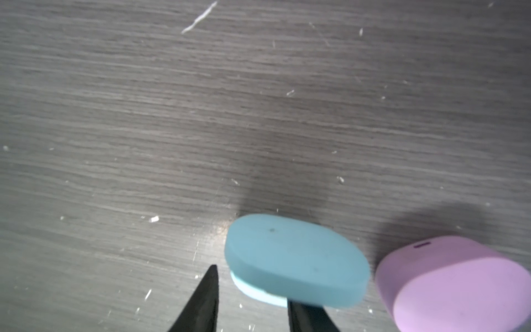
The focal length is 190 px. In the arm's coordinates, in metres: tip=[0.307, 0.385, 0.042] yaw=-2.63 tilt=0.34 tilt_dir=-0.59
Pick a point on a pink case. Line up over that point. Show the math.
Pink case: at (448, 285)
Where the gripper would land: (262, 247)
Gap right in the picture: about 0.089 m
Gap up in the picture: about 0.003 m
Picture right, in the arm's axes = (cos(yaw), sin(yaw)) = (cos(-2.63), sin(-2.63)) = (-0.872, -0.490)
Picture up, in the arm's axes = (-sin(yaw), cos(yaw)) = (0.490, -0.872)
Move = gap right * picture right + gap up * picture up = 0.089 * (-0.872, -0.490) + 0.003 * (0.490, -0.872) = (-0.076, -0.046) m
Goal = tip + move = (0.307, 0.385) + (-0.076, -0.046) = (0.231, 0.339) m
Length of the move = sqrt((-0.076)^2 + (-0.046)^2) = 0.089 m
Lined up already (within 0.02 m)? 0.089 >= 0.02, so no
